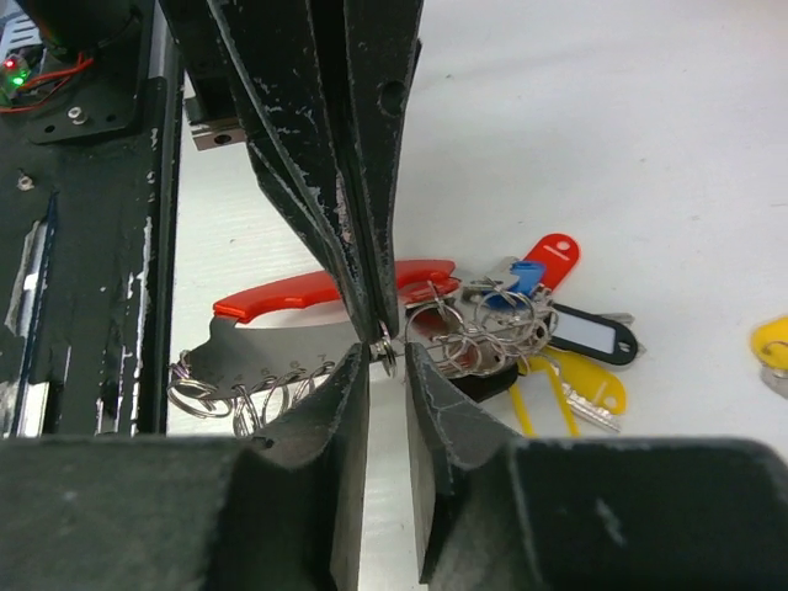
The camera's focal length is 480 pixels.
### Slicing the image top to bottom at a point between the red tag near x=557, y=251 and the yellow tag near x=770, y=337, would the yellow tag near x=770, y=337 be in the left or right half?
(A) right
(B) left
A

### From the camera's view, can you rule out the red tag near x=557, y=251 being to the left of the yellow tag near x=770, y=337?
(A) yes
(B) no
B

